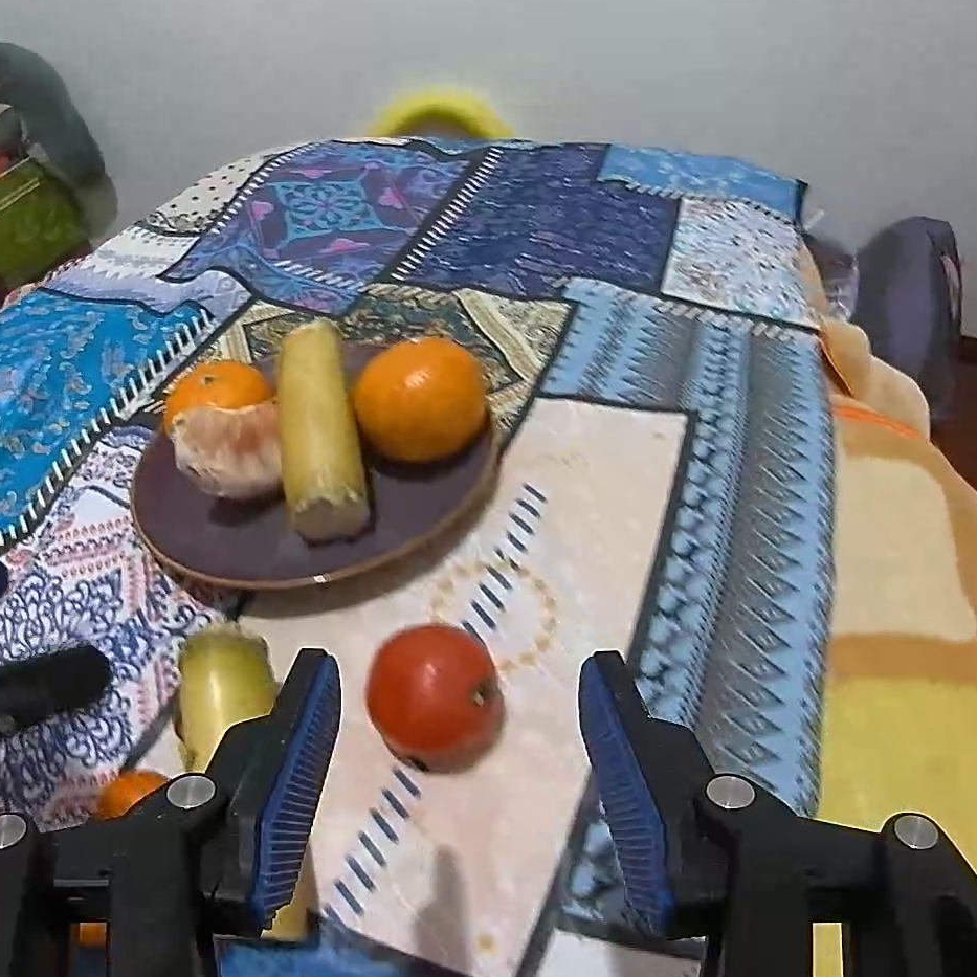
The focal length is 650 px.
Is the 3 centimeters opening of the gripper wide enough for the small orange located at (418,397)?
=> no
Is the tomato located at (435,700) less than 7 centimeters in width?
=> yes
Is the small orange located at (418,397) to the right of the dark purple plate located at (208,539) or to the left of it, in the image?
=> right
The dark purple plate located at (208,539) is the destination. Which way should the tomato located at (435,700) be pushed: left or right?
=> left
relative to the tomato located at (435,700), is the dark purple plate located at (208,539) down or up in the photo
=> up
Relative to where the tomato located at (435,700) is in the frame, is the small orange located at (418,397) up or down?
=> up
